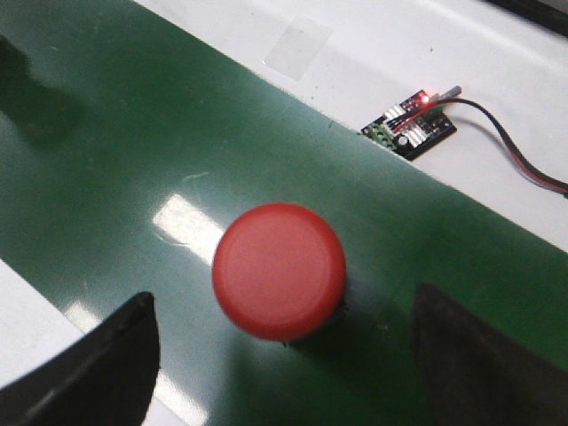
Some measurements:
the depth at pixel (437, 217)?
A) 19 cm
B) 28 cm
A
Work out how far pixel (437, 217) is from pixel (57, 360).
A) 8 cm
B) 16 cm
B
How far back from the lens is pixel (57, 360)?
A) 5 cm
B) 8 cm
B
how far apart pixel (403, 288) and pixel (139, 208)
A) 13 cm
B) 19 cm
A
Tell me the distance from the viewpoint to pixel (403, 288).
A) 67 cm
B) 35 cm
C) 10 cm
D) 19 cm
D
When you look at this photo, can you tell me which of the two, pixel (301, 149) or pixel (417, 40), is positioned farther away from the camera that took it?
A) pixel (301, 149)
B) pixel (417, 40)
B
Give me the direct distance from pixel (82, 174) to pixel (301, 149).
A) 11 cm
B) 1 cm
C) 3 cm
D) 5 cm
A
